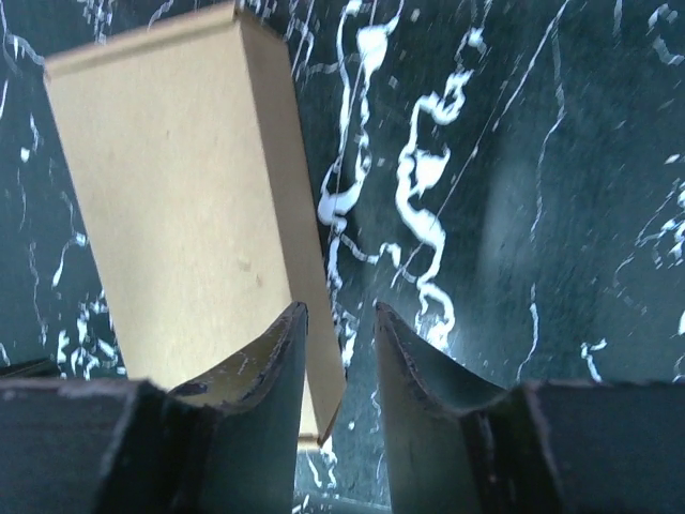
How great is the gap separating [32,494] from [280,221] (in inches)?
5.68

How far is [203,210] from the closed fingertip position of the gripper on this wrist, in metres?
0.07

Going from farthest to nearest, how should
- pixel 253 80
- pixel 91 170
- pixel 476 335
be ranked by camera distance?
1. pixel 476 335
2. pixel 91 170
3. pixel 253 80

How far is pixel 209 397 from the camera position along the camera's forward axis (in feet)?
0.23

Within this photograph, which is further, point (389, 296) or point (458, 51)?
point (389, 296)

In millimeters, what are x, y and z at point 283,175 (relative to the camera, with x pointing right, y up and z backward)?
(-27, 37, -178)

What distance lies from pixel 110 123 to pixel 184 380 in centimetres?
11.7

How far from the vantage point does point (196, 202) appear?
0.559ft

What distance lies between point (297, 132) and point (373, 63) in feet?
0.15

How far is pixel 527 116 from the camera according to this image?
0.18 meters

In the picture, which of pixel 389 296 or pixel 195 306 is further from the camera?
pixel 389 296

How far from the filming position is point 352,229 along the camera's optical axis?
21.4 centimetres

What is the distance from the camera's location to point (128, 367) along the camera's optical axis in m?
0.20

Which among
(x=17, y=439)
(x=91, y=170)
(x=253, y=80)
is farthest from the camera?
(x=91, y=170)

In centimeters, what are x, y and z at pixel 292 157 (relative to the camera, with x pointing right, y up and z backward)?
(-2.5, 4.7, -19.1)

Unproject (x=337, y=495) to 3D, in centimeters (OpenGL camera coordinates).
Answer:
(-0.6, -14.3, -25.6)

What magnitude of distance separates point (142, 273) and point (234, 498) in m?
0.14

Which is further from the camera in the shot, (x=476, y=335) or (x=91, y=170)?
(x=476, y=335)

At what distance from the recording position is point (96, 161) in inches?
6.94

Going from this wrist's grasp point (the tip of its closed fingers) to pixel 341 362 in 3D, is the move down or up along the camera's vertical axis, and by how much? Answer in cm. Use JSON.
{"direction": "down", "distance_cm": 3.7}

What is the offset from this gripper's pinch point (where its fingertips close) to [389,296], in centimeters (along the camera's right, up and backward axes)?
(2.4, 0.1, -6.9)

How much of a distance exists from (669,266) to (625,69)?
3.50 inches

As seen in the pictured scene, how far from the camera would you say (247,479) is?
0.208ft

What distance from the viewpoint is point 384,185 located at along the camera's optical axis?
20.5 cm

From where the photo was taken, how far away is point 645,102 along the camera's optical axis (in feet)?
0.57

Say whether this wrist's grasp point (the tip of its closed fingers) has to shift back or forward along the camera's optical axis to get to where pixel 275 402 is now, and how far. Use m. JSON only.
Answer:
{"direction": "back", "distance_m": 0.066}

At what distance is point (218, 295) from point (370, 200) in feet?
0.28
